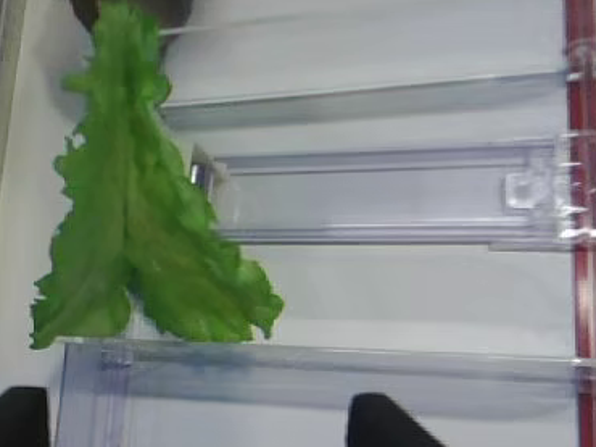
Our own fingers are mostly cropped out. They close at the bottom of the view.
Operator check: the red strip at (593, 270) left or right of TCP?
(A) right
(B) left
(A)
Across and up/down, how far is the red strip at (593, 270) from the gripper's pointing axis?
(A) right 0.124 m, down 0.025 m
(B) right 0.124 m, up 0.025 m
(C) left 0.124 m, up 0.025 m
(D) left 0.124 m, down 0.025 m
(A)
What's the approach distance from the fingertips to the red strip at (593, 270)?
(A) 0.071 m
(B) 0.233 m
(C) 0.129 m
(C)
